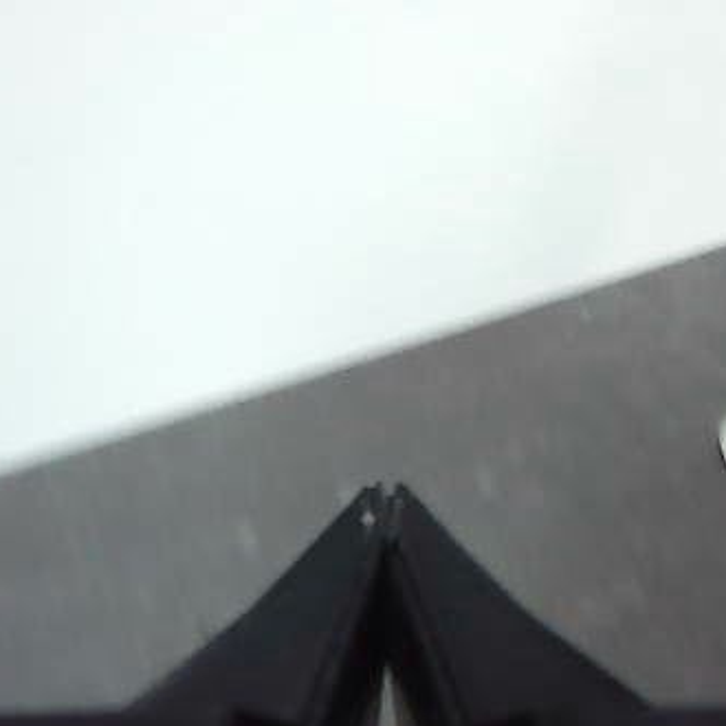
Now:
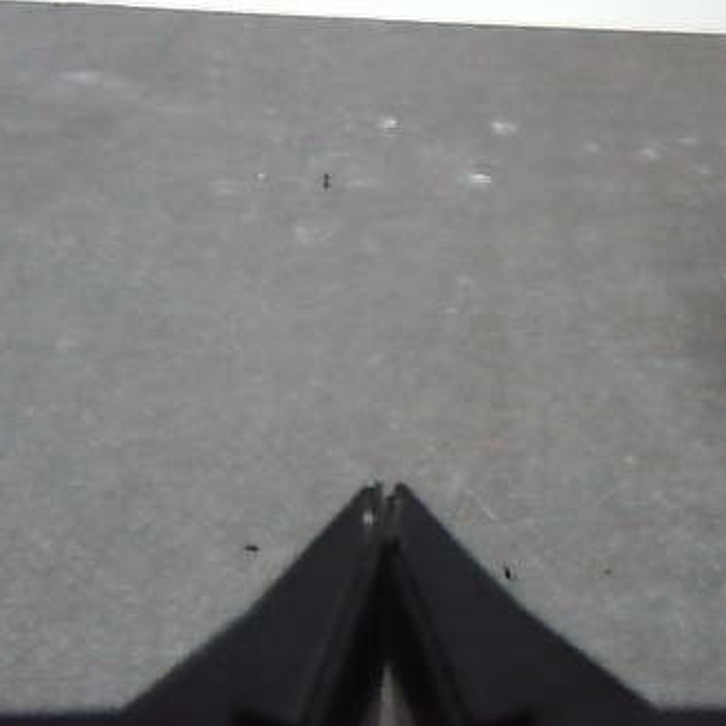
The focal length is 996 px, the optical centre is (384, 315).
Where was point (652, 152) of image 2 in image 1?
[489, 486]
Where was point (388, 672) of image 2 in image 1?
on the gripper
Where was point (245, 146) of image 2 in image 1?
[127, 624]
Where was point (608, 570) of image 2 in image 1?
out of view
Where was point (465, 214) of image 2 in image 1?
hidden
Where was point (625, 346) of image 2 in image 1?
out of view
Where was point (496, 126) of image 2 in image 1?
hidden
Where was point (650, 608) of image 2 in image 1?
out of view
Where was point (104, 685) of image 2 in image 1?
out of view
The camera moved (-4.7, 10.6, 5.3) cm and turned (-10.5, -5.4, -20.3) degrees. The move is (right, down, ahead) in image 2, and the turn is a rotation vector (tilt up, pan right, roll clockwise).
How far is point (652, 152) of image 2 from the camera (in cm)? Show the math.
In image 1: (489, 486)
Lens distortion: small
Corrected for the turn = (489, 486) rotated by (10.5, 5.4, 20.3) degrees = (547, 348)
Parallax in y = 348 - 152 = 196 px
Pixels from centre = 348 - 315 = 33 px
Depth = (focal length * move down - pixels from centre * move ahead) / parallax = (996 * 10.6 - 33 * 5.3) / 196 = (10557.6 - 174.9) / 196 = 10382.7 / 196 = 53.0 cm
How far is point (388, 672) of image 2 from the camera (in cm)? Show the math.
In image 1: it moves with the camera, so can't triangulate
Depth ~ 12.0 cm
